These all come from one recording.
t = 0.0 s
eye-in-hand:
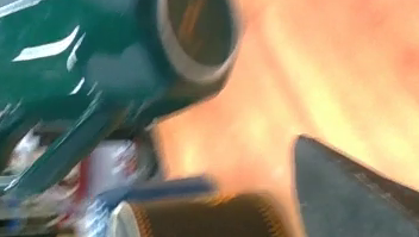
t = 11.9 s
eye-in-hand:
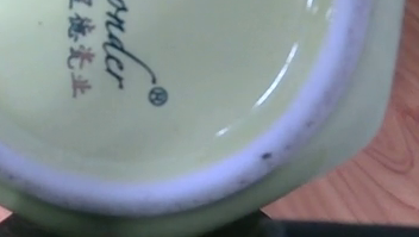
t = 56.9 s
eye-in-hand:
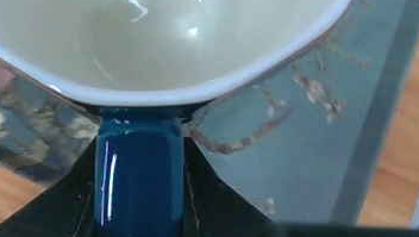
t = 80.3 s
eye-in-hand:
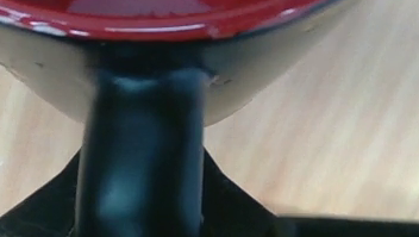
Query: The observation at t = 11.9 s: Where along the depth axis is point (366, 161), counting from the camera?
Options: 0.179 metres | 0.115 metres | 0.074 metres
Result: 0.179 metres
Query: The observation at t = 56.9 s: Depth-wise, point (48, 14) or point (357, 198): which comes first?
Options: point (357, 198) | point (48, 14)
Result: point (48, 14)
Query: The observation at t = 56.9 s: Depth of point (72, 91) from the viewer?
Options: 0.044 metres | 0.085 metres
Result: 0.085 metres
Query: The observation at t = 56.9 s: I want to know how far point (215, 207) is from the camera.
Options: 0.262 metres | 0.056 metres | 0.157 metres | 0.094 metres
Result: 0.094 metres
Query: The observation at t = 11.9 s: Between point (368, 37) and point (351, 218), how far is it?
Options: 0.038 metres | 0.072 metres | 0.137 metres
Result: 0.137 metres
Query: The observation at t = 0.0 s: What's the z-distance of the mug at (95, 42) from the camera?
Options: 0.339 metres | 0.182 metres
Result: 0.182 metres
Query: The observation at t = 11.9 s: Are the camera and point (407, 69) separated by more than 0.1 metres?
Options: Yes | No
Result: Yes
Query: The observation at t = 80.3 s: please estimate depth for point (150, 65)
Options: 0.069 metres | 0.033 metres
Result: 0.069 metres
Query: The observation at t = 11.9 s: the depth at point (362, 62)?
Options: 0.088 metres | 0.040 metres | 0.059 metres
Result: 0.059 metres
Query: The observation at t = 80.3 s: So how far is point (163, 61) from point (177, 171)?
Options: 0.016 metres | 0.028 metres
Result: 0.016 metres
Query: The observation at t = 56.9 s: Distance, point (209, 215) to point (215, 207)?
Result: 0.003 metres
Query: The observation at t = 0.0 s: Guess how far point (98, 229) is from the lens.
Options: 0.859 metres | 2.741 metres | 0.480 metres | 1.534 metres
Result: 0.480 metres
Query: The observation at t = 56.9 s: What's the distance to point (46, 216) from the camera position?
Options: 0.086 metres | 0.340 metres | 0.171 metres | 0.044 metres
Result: 0.086 metres
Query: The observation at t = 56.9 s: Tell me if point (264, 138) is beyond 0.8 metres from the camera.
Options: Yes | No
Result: No
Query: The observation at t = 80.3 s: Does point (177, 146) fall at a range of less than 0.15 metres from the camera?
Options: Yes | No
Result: Yes
